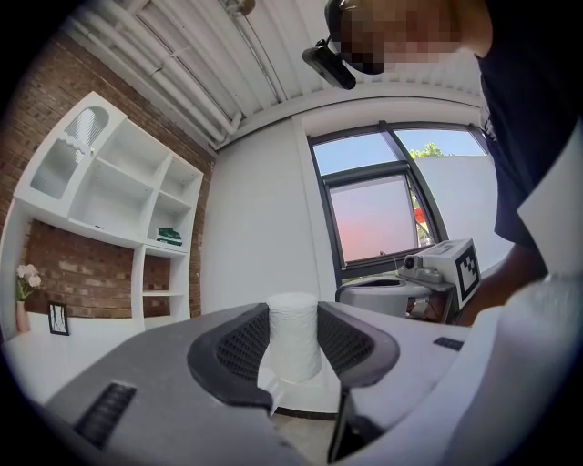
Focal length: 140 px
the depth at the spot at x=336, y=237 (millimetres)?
1153

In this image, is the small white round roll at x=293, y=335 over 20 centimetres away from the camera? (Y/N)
N.

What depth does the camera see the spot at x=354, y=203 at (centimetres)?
127.8

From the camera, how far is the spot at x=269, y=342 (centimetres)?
10.3

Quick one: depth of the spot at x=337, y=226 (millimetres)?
1214

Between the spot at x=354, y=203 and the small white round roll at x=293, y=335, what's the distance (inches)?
54.5

